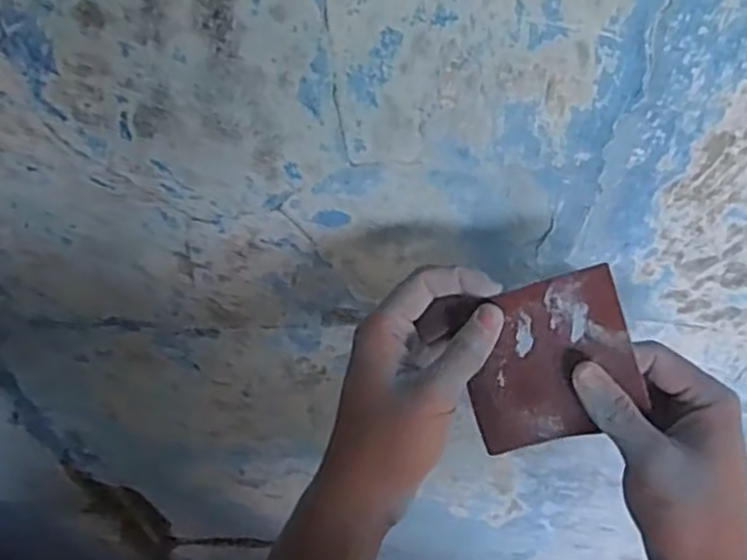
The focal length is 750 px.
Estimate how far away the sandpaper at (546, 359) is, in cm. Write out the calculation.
Edges: (467, 387), (631, 340)
Actual size ≈ 9.4 cm
Apparent size = √((631 - 467)² + (387 - 340)²) = 171 px
Distance = focal length × actual size / apparent size = 750 × 9.4 / 171 = 41.2 cm
